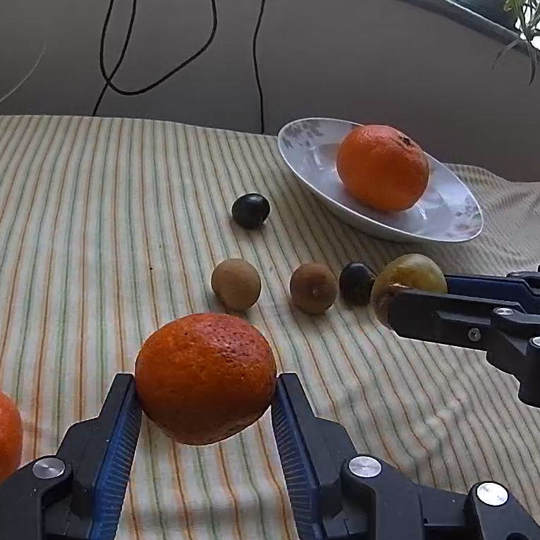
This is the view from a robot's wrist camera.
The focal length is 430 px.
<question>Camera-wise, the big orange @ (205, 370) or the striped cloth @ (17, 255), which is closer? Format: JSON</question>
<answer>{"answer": "big orange"}</answer>
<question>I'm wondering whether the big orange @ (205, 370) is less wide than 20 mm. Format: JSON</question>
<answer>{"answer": false}</answer>
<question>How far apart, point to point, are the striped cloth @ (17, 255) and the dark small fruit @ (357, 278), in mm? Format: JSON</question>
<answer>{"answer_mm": 193}</answer>
